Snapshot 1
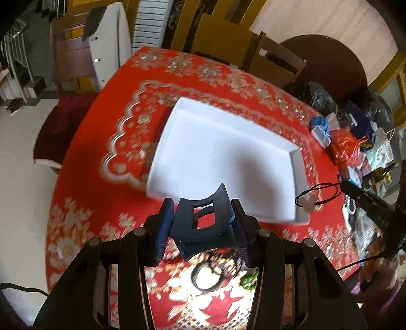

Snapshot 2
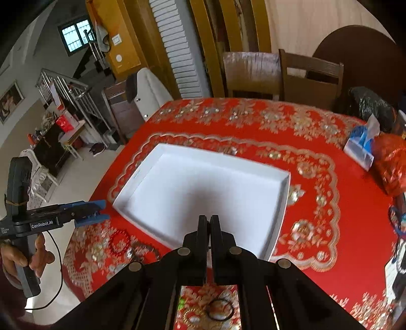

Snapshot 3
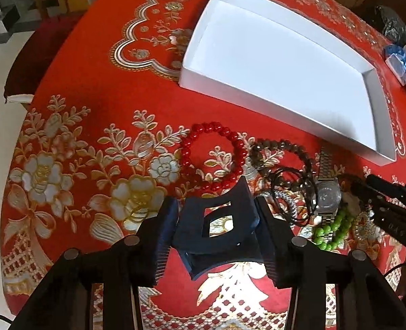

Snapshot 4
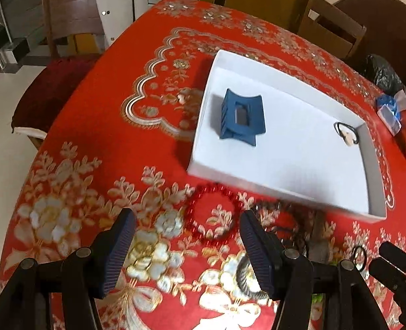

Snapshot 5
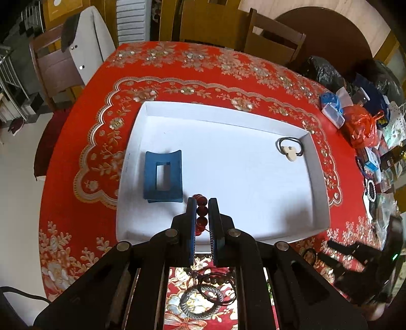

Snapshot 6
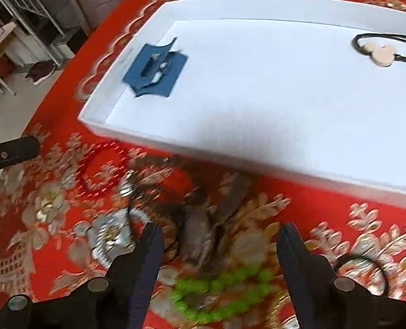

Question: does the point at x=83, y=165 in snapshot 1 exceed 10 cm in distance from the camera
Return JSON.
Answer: {"answer": true}

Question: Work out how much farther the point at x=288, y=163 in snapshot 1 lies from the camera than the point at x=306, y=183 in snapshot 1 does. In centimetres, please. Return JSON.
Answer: {"answer_cm": 5.0}

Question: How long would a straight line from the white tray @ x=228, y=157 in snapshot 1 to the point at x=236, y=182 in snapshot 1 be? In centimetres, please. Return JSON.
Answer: {"answer_cm": 5.2}

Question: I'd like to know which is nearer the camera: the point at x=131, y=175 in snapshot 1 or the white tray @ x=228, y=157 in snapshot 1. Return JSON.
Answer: {"answer": "point at x=131, y=175 in snapshot 1"}

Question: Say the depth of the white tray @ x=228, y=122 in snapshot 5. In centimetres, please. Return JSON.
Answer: {"answer_cm": 26.9}

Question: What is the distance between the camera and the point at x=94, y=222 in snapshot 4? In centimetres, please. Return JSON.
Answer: {"answer_cm": 17.0}

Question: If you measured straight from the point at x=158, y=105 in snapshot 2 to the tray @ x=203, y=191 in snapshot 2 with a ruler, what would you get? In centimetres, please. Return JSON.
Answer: {"answer_cm": 73.8}

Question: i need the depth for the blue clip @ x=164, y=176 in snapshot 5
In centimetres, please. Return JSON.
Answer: {"answer_cm": 21.2}

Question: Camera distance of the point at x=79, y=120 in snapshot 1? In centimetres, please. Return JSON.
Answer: {"answer_cm": 56.4}

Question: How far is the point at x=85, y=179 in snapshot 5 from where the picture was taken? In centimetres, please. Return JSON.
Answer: {"answer_cm": 18.9}

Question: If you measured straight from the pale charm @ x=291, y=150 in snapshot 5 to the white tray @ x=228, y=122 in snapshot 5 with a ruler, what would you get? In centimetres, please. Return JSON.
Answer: {"answer_cm": 13.7}

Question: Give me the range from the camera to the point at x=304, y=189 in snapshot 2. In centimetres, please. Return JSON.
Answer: {"answer_cm": 27.9}

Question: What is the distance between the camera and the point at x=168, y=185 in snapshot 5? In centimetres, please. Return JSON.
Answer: {"answer_cm": 20.9}

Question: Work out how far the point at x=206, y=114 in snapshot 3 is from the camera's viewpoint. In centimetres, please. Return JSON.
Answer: {"answer_cm": 20.6}

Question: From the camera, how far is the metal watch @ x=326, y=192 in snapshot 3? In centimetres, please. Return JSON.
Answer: {"answer_cm": 19.3}

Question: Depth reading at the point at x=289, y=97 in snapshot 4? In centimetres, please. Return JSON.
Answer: {"answer_cm": 32.1}

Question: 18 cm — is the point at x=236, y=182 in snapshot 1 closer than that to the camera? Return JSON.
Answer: {"answer": false}

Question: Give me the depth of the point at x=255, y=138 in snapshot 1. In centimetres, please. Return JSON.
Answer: {"answer_cm": 35.9}

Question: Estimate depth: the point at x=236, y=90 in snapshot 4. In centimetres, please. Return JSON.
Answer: {"answer_cm": 29.1}

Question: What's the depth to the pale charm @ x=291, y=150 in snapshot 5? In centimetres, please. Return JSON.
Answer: {"answer_cm": 27.3}

